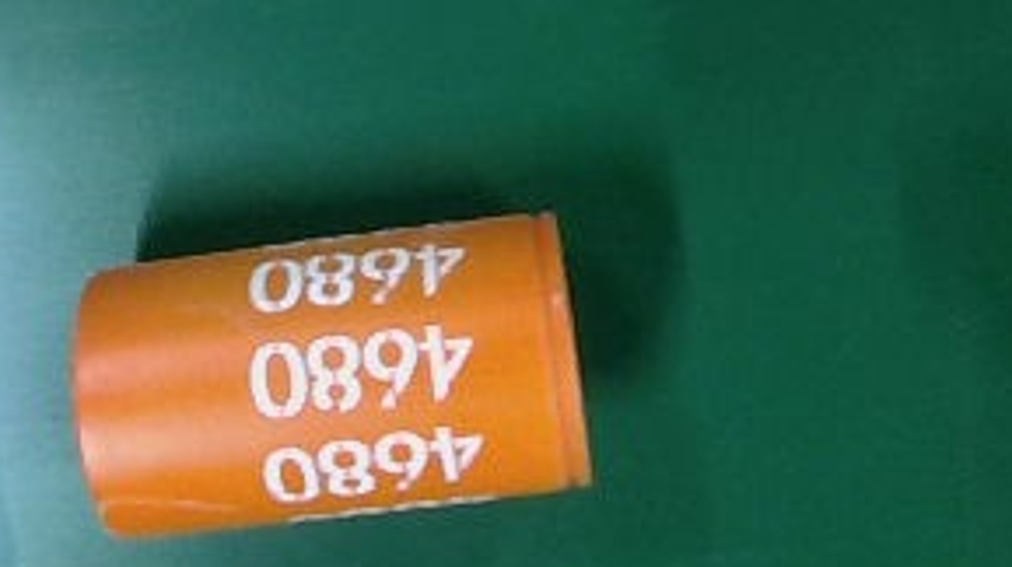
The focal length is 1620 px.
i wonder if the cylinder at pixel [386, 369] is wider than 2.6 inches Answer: No
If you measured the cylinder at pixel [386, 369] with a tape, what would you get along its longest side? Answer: About 3.2 inches
